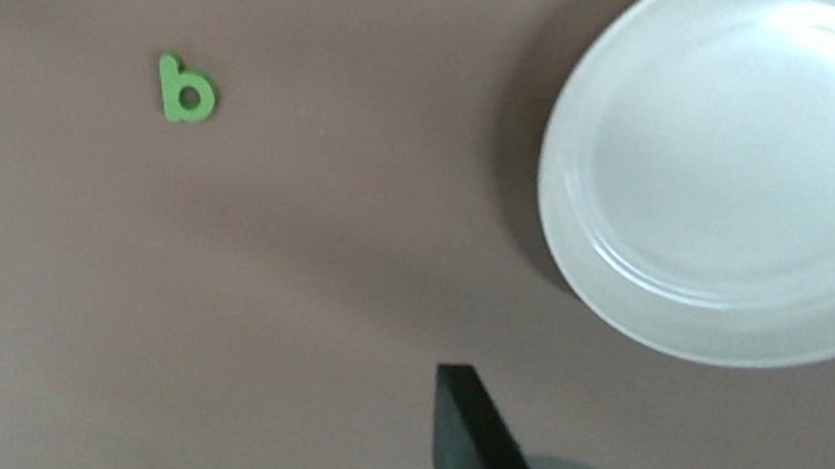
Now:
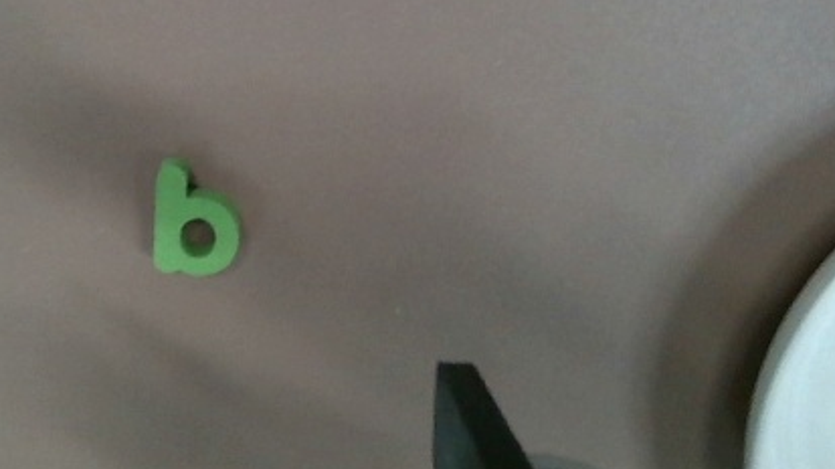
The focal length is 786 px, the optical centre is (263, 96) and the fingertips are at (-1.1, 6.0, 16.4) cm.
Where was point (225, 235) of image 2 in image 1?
[206, 94]
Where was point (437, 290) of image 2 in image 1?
[343, 115]
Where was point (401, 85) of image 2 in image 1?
out of view
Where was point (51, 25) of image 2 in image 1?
out of view
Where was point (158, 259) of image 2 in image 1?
[168, 114]
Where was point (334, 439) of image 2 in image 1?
[291, 216]
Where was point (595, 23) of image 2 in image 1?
out of view
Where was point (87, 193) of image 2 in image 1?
[120, 78]
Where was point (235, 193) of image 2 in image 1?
[209, 67]
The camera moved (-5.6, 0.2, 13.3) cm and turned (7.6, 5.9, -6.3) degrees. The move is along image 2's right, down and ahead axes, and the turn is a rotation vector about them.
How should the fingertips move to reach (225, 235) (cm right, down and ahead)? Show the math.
In image 1: (206, 94)
Lens distortion: small
Without the rotation = (206, 94) rotated by (-7.6, -5.9, 6.3) degrees = (118, 188)
Disparity in x = 118 - 225 = -107 px
Pixels from centre = 118 - 263 = -145 px
Depth = (focal length · move right - pixels from centre · move ahead) / disparity = (786 · (-5.6) - (-145) · 13.3) / (-107) = (-4401.6 - (-1928.5)) / (-107) = -2473.1 / (-107) = 23.1 cm
Right of the camera = (x - centre x) · depth / focal length = (225 - 263) · 23.1 / 786 = -1.1 cm
Down from the camera = (y - centre y) · depth / focal length = (235 - 96) · 23.1 / 786 = 4.1 cm
From the fingertips = (right, down, depth) - fingertips = (-1.1, 4.1, 23.1) - (-1.1, 6.0, 16.4) = (0.0, -1.9, 6.7) cm
Would closing now pinch that exact spot? no
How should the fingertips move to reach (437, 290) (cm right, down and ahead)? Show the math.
In image 1: (343, 115)
Lens distortion: small
Without the rotation = (343, 115) rotated by (-7.6, -5.9, 6.3) degrees = (254, 224)
Disparity in x = 254 - 437 = -183 px
Pixels from centre = 254 - 263 = -9 px
Depth = (focal length · move right - pixels from centre · move ahead) / disparity = (786 · (-5.6) - (-9) · 13.3) / (-183) = (-4401.6 - (-119.7)) / (-183) = -4281.9 / (-183) = 23.4 cm
Right of the camera = (x - centre x) · depth / focal length = (437 - 263) · 23.4 / 786 = 5.2 cm
Down from the camera = (y - centre y) · depth / focal length = (290 - 96) · 23.4 / 786 = 5.8 cm
From the fingertips = (right, down, depth) - fingertips = (5.2, 5.8, 23.4) - (-1.1, 6.0, 16.4) = (6.3, -0.2, 7.0) cm
Would closing now pinch that exact spot? no
